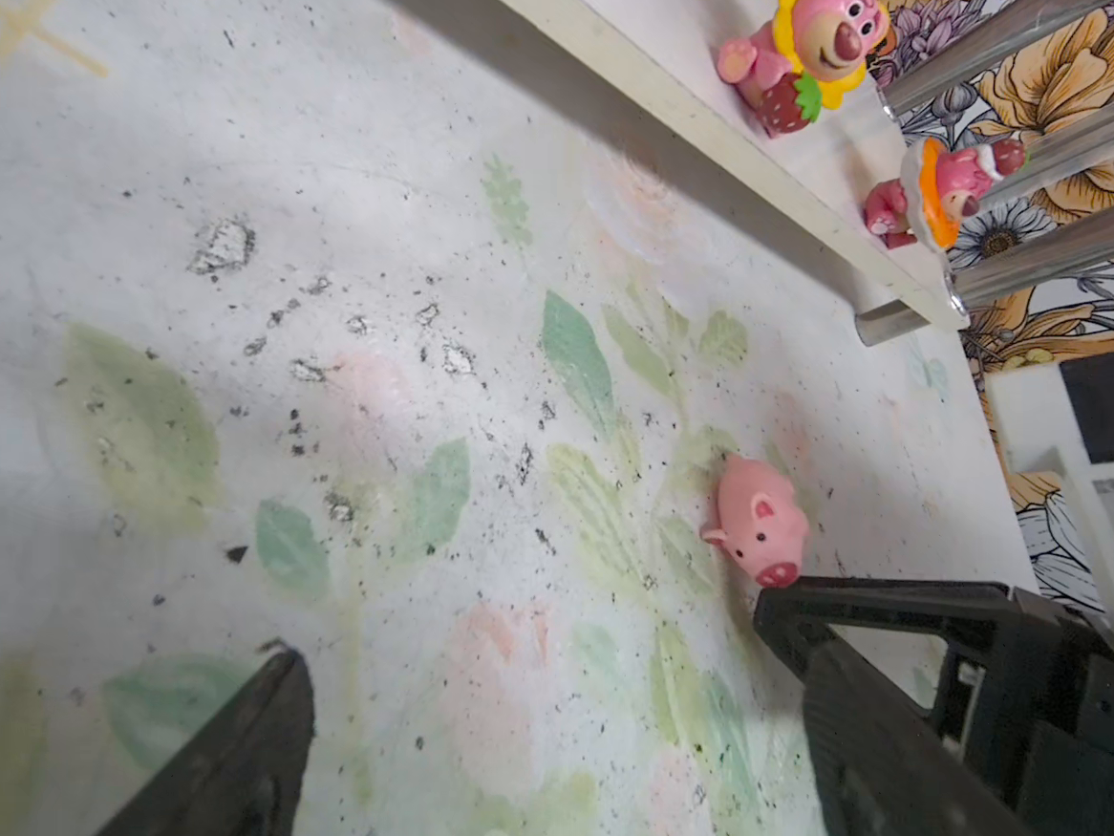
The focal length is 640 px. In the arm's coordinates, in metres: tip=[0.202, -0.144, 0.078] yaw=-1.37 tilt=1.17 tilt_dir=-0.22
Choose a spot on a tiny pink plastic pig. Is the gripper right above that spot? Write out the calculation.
Tiny pink plastic pig: at (762, 529)
Going straight down, the gripper lands at: (327, 709)
Offset right in the picture ≈ 0.158 m
Offset up in the picture ≈ 0.058 m
Picture right, in the arm's axes = (cos(yaw), sin(yaw)) = (cos(-1.37), sin(-1.37)) = (0.199, -0.980)
Picture up, in the arm's axes = (-sin(yaw), cos(yaw)) = (0.980, 0.199)
Move = offset right × picture right + offset up × picture up = 0.158 × (0.199, -0.980) + 0.058 × (0.980, 0.199) = (0.088, -0.143) m
New position = tip + move = (0.202, -0.144) + (0.088, -0.143) = (0.290, -0.287) m
Length of the move = √(0.088² + (-0.143)²) = 0.168 m
Lined up (within 0.02 m)? 0.168 ≥ 0.02, so no
